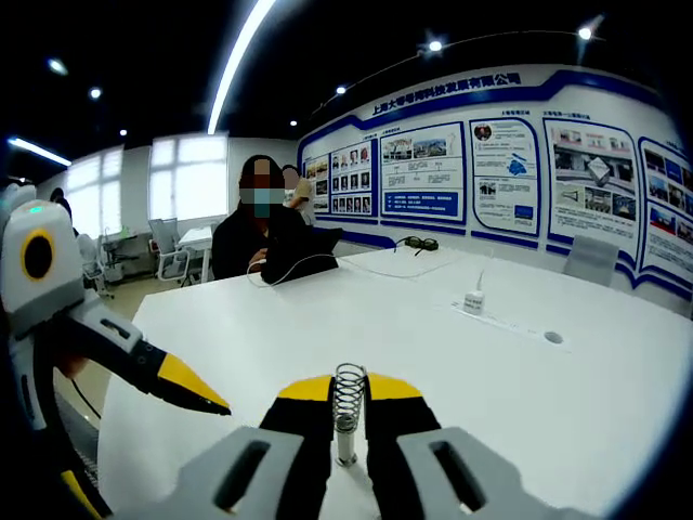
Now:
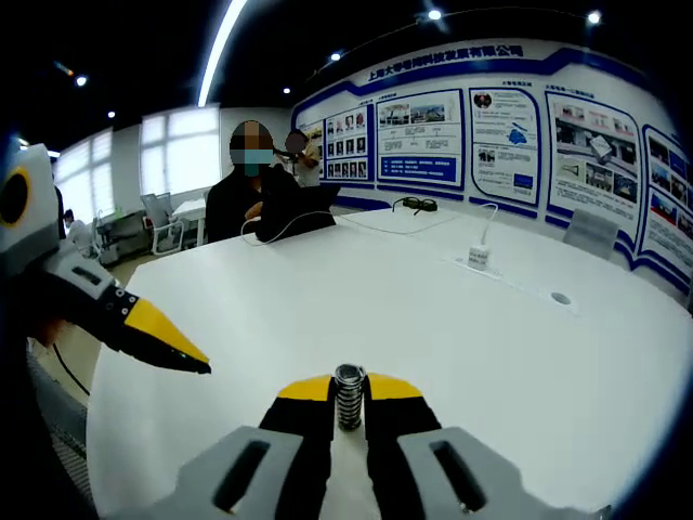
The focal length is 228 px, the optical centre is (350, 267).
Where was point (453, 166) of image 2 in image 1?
[455, 200]
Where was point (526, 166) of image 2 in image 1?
[526, 196]
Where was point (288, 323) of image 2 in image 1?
[292, 369]
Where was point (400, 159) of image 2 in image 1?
[403, 195]
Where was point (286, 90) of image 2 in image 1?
[293, 123]
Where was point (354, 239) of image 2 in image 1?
[356, 283]
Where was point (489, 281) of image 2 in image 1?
[484, 325]
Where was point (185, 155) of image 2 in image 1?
[194, 181]
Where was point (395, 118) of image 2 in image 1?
[398, 153]
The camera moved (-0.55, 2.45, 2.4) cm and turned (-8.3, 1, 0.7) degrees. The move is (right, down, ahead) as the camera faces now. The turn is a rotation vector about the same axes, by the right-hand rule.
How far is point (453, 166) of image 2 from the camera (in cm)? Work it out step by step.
Match in image 1: (455, 200)
Lens distortion: too large to triangulate
Depth ≈ 194.6 cm
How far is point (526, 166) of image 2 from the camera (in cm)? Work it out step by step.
Match in image 1: (526, 196)
Lens distortion: too large to triangulate
Depth ≈ 135.3 cm
